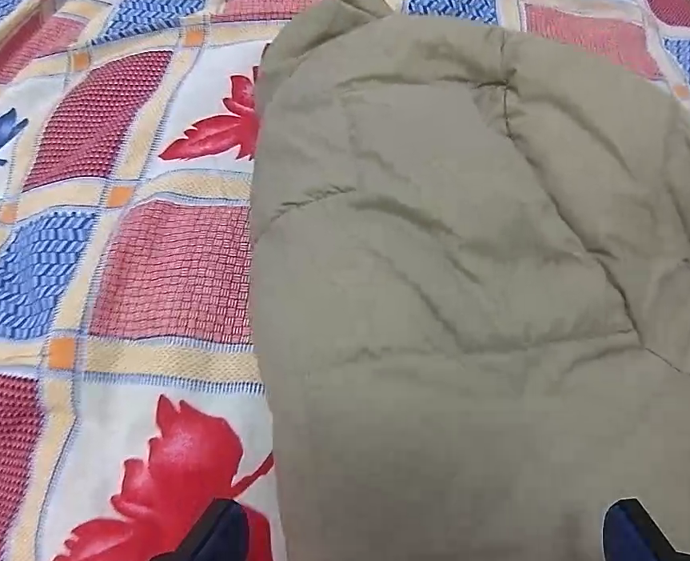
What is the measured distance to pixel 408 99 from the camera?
0.203m

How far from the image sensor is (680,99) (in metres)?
0.392

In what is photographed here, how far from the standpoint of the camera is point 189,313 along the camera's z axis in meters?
0.283

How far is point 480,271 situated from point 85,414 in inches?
9.26

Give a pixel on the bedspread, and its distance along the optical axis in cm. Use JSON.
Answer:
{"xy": [20, 301], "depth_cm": 29.4}

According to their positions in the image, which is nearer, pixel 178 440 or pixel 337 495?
pixel 337 495

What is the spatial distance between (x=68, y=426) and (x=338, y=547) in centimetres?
19.6

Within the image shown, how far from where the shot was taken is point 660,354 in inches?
6.31

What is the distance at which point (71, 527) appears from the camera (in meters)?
0.224

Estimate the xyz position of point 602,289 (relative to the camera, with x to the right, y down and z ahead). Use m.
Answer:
(0.097, 0.001, 0.170)

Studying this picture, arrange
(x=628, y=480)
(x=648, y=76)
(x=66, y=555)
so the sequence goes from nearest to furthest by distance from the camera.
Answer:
1. (x=628, y=480)
2. (x=66, y=555)
3. (x=648, y=76)

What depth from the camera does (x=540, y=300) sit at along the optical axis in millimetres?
169

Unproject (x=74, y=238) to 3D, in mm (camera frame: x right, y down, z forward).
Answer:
(-191, -37, 312)

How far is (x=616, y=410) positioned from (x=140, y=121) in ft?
1.249

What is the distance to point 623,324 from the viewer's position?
16.6 centimetres

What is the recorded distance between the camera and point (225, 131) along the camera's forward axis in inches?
14.40

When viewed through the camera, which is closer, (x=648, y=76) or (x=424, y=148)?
(x=424, y=148)

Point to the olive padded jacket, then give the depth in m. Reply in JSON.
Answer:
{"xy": [499, 318], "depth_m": 0.168}

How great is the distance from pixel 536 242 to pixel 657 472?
97mm
